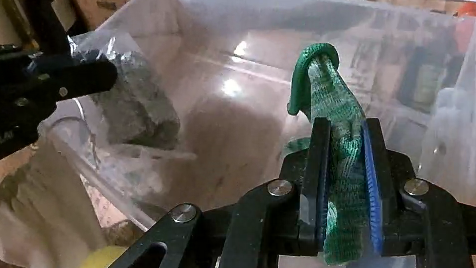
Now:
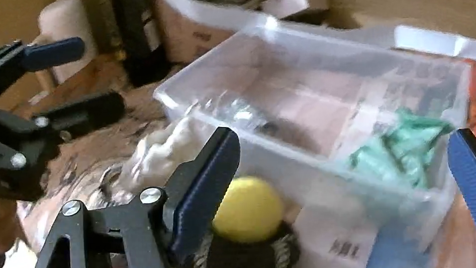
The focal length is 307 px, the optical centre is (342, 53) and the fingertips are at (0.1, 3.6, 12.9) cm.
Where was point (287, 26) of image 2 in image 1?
out of view
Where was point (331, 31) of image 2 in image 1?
out of view
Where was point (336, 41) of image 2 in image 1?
out of view
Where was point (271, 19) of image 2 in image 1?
out of view
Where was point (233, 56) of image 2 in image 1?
[141, 24]
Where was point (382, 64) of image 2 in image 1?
[346, 15]
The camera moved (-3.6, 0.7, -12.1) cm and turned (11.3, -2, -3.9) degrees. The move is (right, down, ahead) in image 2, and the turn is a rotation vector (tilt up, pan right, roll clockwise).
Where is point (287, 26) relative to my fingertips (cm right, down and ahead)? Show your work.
Same point in image 1: out of view, so can't triangulate
Depth by eye: about 35.8 cm
Right of the camera = (x - centre x) * depth / focal length = (287 - 342) * 35.8 / 307 = -6.4 cm
Down from the camera = (y - centre y) * depth / focal length = (26 - 53) * 35.8 / 307 = -3.1 cm
Offset = (right, down, depth) - fingertips = (-6.4, -3.1, 35.8) - (0.1, 3.6, 12.9) = (-6.5, -6.7, 22.9) cm
Between the fingers? no
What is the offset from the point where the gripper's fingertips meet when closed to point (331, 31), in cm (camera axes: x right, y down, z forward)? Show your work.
Same point in image 1: out of view, so can't triangulate
Depth by eye: about 37.8 cm
Right of the camera: about -1.5 cm
Down from the camera: about -2.8 cm
Offset = (right, down, depth) - fingertips = (-1.5, -2.8, 37.8) - (0.1, 3.6, 12.9) = (-1.6, -6.4, 24.9) cm
Between the fingers? no
